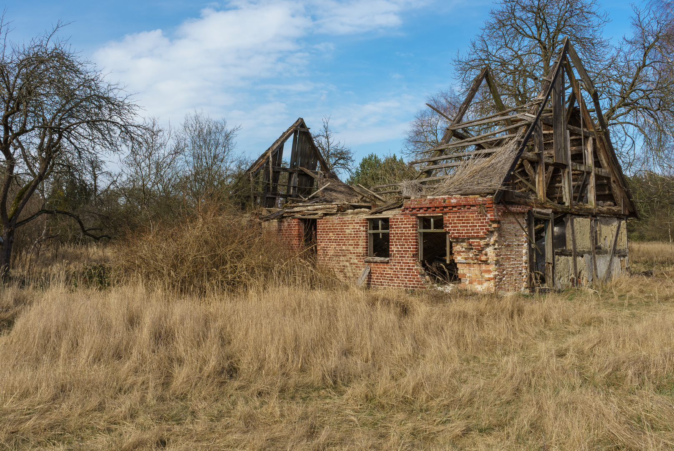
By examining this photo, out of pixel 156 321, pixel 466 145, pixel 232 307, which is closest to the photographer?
pixel 156 321

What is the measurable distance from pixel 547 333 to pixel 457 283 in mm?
4156

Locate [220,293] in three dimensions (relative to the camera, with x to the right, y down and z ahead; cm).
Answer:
(-255, 148, 958)

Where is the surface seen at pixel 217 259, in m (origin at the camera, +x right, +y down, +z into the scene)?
(-2.77, 0.79, 10.16)

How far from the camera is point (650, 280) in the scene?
44.2 feet

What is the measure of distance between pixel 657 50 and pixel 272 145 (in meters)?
16.2

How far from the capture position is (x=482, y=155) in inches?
476

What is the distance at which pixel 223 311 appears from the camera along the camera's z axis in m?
7.56

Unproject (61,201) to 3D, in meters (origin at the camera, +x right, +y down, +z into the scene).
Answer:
(-10.23, -0.89, 16.34)

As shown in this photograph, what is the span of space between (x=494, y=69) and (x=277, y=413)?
67.7 ft

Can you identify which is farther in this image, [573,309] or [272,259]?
[272,259]

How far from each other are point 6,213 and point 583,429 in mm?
15151

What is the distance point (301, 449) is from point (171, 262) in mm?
7423

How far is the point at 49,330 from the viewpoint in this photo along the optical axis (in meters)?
6.08

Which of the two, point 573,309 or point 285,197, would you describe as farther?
point 285,197

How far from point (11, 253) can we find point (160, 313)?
36.2ft

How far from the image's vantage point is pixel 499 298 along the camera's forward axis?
31.5 ft

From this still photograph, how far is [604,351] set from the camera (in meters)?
5.87

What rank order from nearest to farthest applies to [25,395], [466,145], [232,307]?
1. [25,395]
2. [232,307]
3. [466,145]

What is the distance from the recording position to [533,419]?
390 centimetres

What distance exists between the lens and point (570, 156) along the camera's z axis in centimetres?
1434

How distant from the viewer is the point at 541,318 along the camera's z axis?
7.95 m

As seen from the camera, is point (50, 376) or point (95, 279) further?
point (95, 279)
